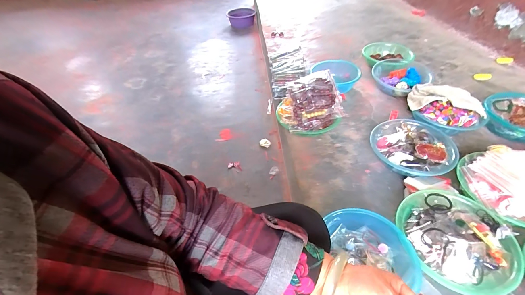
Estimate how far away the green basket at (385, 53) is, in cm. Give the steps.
Endpoints: (363, 56), (410, 49)
Physical size ≈ 24.0 cm
Apparent size = sqrt((410 - 363)^2 + (56 - 49)^2) = 48 px
Focal length ≈ 230 px
Distance = focal length * physical size / apparent size = 230 * 24.0 / 48 = 115.0 cm
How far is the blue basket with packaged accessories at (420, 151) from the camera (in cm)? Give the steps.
Endpoints: (371, 147), (457, 148)
Physical size ≈ 27.9 cm
Apparent size = sqrt((457 - 371)^2 + (148 - 147)^2) = 86 px
Distance = focal length * physical size / apparent size = 230 * 27.9 / 86 = 74.6 cm
